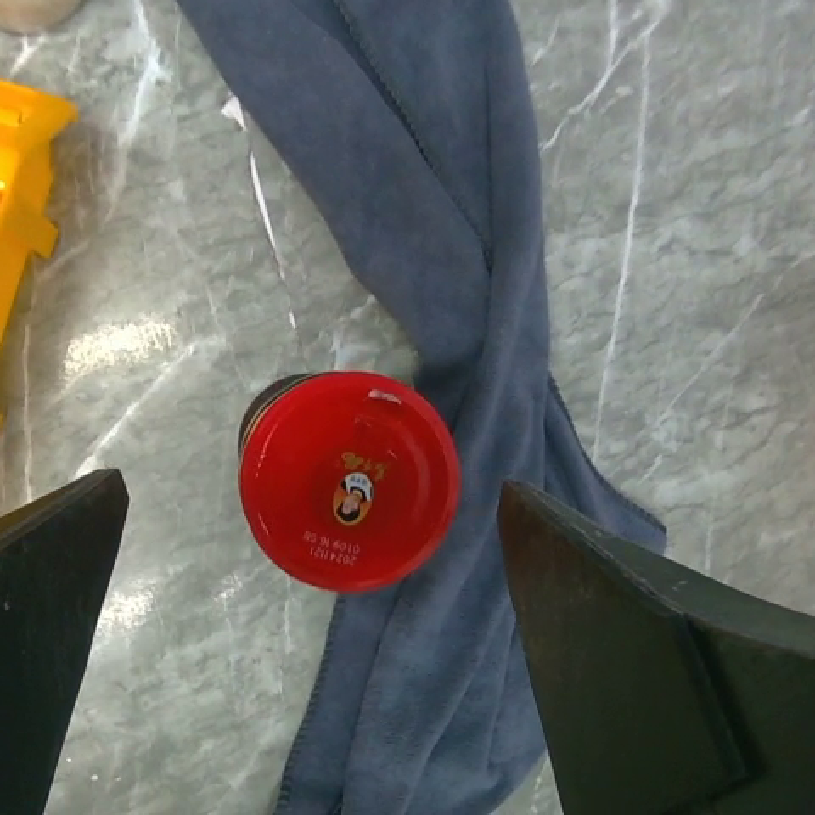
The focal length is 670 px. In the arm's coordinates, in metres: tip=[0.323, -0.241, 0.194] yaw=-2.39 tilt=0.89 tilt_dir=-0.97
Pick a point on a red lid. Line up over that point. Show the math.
Red lid: at (348, 459)
Where the gripper would land: (290, 472)
Error right in the image ~ 0.017 m
Error up in the image ~ 0.003 m
Image right, in the arm's axes = (cos(yaw), sin(yaw)) = (cos(-2.39), sin(-2.39)) = (-0.731, -0.683)
Image up, in the arm's axes = (-sin(yaw), cos(yaw)) = (0.683, -0.731)
Move = error right * image right + error up * image up = 0.017 * (-0.731, -0.683) + 0.003 * (0.683, -0.731) = (-0.010, -0.014) m
Goal = tip + move = (0.323, -0.241) + (-0.010, -0.014) = (0.313, -0.255) m
Length of the move = sqrt((-0.010)**2 + (-0.014)**2) = 0.017 m
Lined up to begin with (within 0.02 m)? 0.017 < 0.02, so yes
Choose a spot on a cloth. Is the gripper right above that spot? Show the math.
Cloth: at (394, 102)
Where the gripper would land: (290, 472)
Error right in the image ~ 0.061 m
Error up in the image ~ 0.165 m
Image right, in the arm's axes = (cos(yaw), sin(yaw)) = (cos(-2.39), sin(-2.39)) = (-0.731, -0.683)
Image up, in the arm's axes = (-sin(yaw), cos(yaw)) = (0.683, -0.731)
Move = error right * image right + error up * image up = 0.061 * (-0.731, -0.683) + 0.165 * (0.683, -0.731) = (0.068, -0.162) m
Goal = tip + move = (0.323, -0.241) + (0.068, -0.162) = (0.391, -0.403) m
Length of the move = sqrt(0.068**2 + (-0.162)**2) = 0.176 m
Lined up (within 0.02 m)? 0.176 >= 0.02, so no
